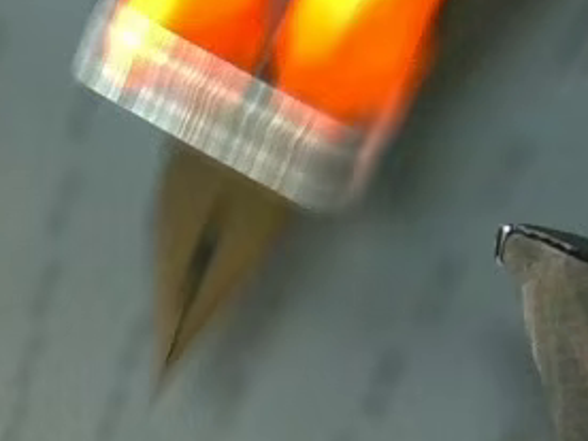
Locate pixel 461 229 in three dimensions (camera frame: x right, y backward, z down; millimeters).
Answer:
(26, -140, 1)

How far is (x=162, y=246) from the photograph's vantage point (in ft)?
0.521

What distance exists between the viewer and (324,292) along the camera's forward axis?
0.153 meters

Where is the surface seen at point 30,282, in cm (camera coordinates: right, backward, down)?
(-5.8, -17.9, 1.4)

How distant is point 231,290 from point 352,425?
3.5cm

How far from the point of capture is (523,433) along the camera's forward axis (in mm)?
154

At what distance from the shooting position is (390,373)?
0.157 meters

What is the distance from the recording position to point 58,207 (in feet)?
0.546

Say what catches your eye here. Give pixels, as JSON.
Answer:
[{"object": "pliers", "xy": [320, 1]}]

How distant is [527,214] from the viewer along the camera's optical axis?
0.448ft

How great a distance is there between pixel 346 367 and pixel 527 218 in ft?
0.145

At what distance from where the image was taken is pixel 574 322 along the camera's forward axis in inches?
3.83

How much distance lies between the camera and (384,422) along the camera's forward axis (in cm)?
16.3

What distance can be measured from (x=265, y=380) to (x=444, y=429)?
3.4cm
